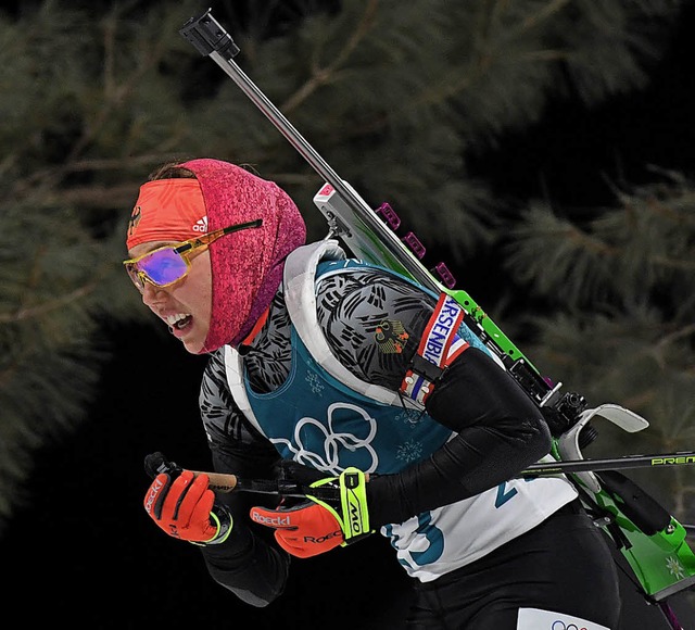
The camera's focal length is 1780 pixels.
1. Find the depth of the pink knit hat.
Around 2.15 m.
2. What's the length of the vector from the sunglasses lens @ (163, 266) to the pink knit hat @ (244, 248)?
Around 0.10 m.
